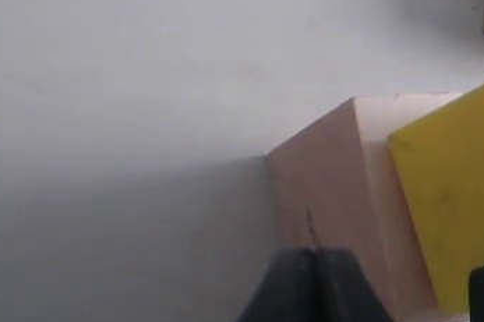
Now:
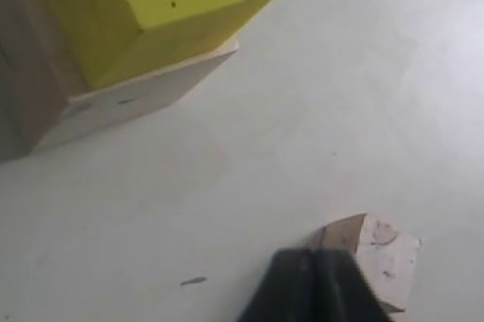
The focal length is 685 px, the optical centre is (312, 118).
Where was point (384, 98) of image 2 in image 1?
out of view
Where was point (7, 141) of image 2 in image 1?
hidden
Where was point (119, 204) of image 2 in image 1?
out of view
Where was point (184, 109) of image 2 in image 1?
hidden
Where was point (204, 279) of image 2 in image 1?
out of view
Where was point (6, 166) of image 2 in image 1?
out of view
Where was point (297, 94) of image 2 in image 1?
out of view
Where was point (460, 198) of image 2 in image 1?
out of view
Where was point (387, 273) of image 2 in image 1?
out of view
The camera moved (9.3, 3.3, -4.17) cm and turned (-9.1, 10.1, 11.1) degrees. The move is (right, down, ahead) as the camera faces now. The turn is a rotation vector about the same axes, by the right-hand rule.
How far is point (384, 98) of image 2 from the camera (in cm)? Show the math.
Same point in image 1: out of view, so can't triangulate
Depth by eye: about 44.7 cm
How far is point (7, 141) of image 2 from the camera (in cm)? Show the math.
Same point in image 1: hidden, so can't triangulate
Depth by eye: about 31.8 cm
